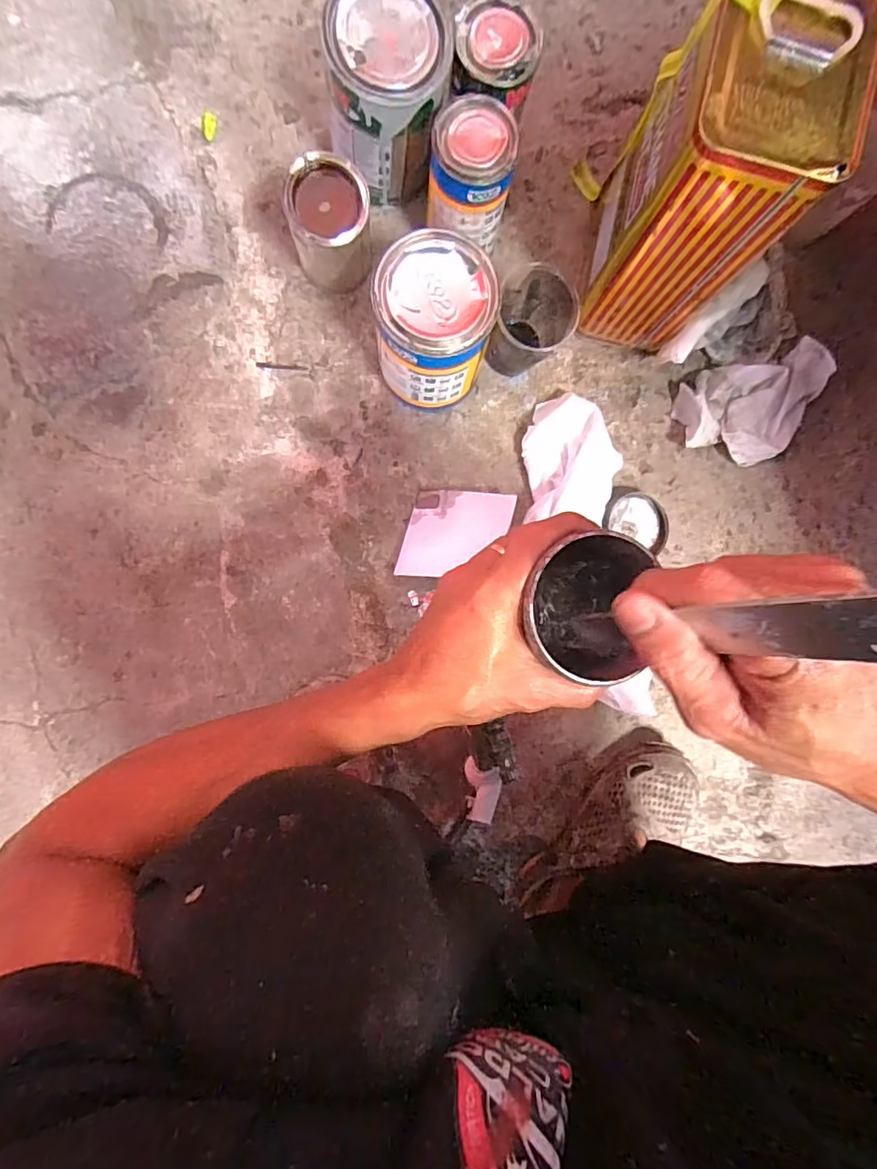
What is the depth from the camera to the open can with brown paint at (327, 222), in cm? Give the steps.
Opposite edges: (325, 151), (330, 292)
Actual span across the view ≈ 13.4 cm
Span in pixels = √((330 − 325)² + (292 − 151)²) = 141 px
Focal length ≈ 520 px
Depth = focal length × actual span / span in pixels = 520 × 13.4 / 141 = 49.4 cm
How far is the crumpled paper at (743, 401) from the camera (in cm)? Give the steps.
Opposite edges: (670, 419), (836, 363)
Actual span across the view ≈ 19.0 cm
Span in pixels = √((836 − 670)² + (419 − 363)²) = 175 px
Depth = focal length × actual span / span in pixels = 520 × 19.0 / 175 = 56.5 cm
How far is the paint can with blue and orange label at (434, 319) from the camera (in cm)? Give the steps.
Opposite edges: (434, 229), (434, 410)
Actual span across the view ≈ 17.1 cm
Span in pixels = 410 − 229 = 181 px
Depth = focal length × actual span / span in pixels = 520 × 17.1 / 181 = 49.1 cm
